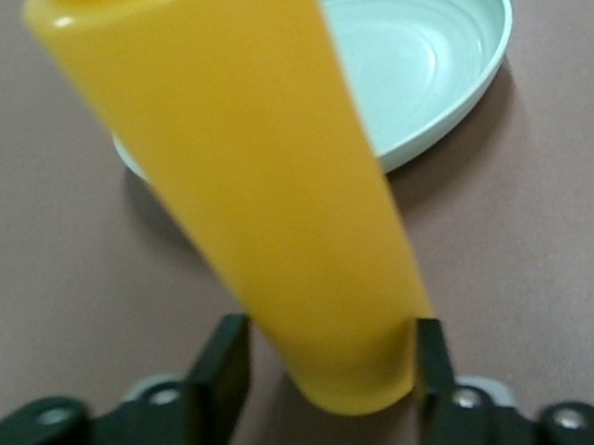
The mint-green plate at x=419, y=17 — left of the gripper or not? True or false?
false
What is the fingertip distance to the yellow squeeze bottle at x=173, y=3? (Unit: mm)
113 mm
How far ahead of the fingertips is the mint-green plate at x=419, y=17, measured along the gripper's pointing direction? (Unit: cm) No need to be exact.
16 cm
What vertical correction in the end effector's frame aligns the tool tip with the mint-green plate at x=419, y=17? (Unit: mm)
108 mm up
